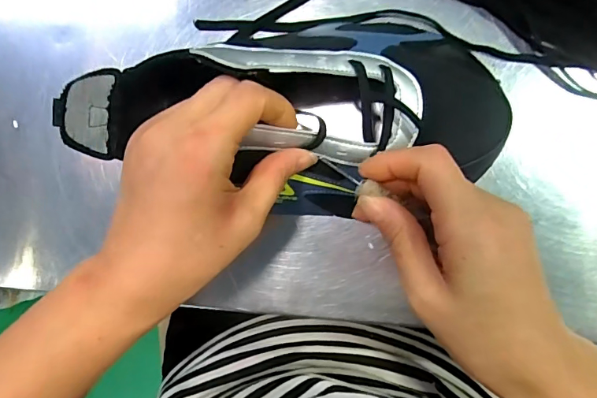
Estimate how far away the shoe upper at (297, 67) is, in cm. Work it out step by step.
Endpoints: (67, 146), (497, 85)
Real size ≈ 25.3 cm
Size in the image = √((497 - 67)² + (146 - 85)²) = 434 px
Focal length ≈ 440 px
Distance from the camera = focal length × real size / size in the image = 440 × 25.3 / 434 = 25.6 cm
